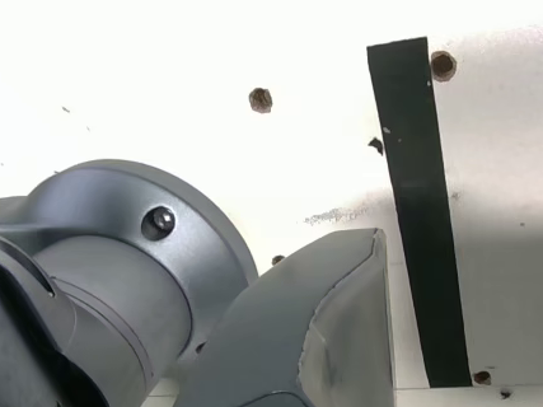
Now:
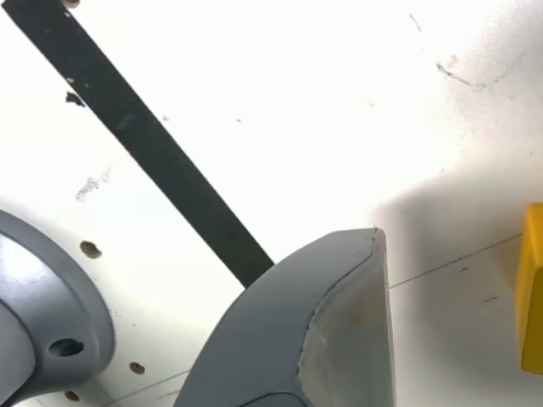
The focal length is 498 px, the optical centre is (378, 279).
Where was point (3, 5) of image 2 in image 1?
[368, 48]
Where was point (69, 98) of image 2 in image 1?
[372, 143]
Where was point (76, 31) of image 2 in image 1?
[426, 99]
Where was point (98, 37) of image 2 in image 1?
[443, 112]
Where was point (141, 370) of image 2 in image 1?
hidden
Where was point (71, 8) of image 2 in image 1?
[437, 80]
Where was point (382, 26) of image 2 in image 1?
out of view
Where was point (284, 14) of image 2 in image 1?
out of view
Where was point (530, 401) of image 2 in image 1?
out of view
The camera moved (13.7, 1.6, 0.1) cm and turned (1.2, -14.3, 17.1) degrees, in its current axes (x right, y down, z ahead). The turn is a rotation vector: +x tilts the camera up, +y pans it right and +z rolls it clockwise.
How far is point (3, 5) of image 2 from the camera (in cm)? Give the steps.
In image 1: (368, 48)
Lens distortion: small
With the camera's turn undone = (368, 48) rotated by (-1.2, 14.3, -17.1) degrees = (425, 53)
Parallax in x = 425 − 3 = 422 px
Pixels from centre = 425 − 378 = 47 px
Depth = (focal length × move right − pixels from centre × move ahead) ÷ parallax = (498 × 13.7 − 47 × 0.1) ÷ 422 = (6822.6 − 4.7) ÷ 422 = 6817.9 ÷ 422 = 16.2 cm
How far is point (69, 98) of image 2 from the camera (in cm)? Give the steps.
In image 1: (372, 143)
Lens distortion: small
With the camera's turn undone = (372, 143) rotated by (-1.2, 14.3, -17.1) degrees = (457, 141)
Parallax in x = 457 − 69 = 388 px
Pixels from centre = 457 − 378 = 79 px
Depth = (focal length × move right − pixels from centre × move ahead) ÷ parallax = (498 × 13.7 − 79 × 0.1) ÷ 388 = (6822.6 − 7.9) ÷ 388 = 6814.7 ÷ 388 = 17.6 cm
